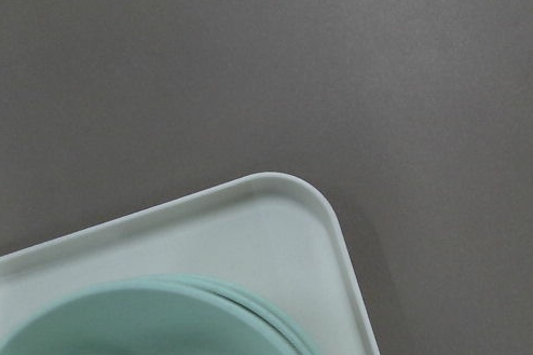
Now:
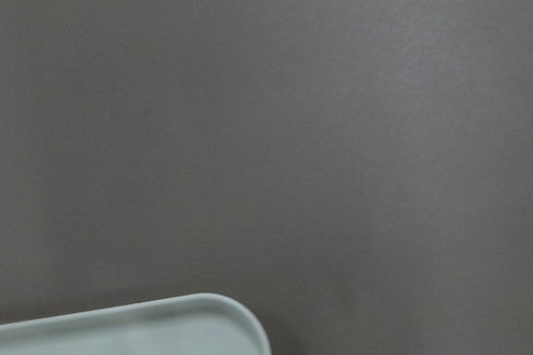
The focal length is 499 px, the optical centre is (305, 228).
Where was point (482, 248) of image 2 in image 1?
out of view
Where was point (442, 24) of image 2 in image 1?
out of view
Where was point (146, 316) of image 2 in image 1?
[202, 207]
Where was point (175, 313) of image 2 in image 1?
[232, 199]
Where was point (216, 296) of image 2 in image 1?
[272, 173]
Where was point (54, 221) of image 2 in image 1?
[88, 128]
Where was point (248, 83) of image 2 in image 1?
out of view
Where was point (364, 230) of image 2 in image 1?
[414, 84]
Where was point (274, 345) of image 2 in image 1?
[339, 217]
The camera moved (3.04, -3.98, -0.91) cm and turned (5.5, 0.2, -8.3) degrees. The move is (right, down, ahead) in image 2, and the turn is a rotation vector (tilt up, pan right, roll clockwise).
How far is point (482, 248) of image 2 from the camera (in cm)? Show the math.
Same point in image 1: out of view, so can't triangulate
Depth by eye ~ 25.5 cm
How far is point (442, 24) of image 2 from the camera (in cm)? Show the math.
Same point in image 1: out of view, so can't triangulate
Depth by eye ~ 27.6 cm
